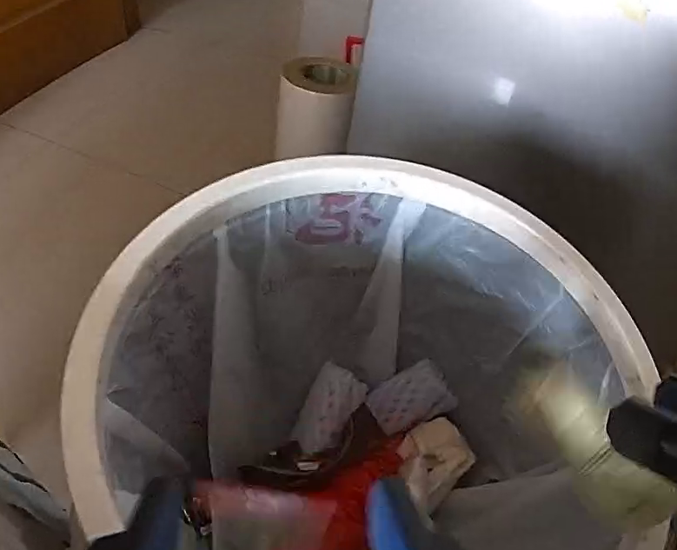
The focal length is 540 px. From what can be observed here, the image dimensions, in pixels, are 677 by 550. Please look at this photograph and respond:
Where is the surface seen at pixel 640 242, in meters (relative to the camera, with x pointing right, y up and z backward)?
(0.317, 0.043, -0.496)

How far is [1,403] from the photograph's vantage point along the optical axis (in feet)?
2.03

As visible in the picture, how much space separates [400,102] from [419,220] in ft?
1.03

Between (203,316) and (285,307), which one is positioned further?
(285,307)

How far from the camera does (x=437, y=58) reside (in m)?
0.50

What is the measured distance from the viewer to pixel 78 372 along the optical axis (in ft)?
0.55

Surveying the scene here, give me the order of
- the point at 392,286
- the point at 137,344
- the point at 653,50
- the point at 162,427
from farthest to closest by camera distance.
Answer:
1. the point at 653,50
2. the point at 392,286
3. the point at 162,427
4. the point at 137,344

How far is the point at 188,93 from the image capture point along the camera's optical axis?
3.913 feet

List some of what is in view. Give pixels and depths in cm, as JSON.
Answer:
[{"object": "white roll", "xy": [315, 102], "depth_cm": 75.8}, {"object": "white round trash bin", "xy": [106, 311], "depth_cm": 18.5}, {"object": "silver fridge", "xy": [627, 59], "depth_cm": 39.5}]

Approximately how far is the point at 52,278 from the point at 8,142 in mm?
465

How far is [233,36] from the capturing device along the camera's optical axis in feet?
4.77

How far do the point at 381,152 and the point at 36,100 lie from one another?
97.7 cm

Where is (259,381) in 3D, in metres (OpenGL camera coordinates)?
(-0.046, -0.062, -0.303)

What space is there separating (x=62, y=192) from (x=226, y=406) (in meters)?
0.81

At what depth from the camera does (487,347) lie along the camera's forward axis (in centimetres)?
30.3

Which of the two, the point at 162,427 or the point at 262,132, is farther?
the point at 262,132

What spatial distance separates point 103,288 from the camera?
0.626 feet

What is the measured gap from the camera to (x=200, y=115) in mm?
1136
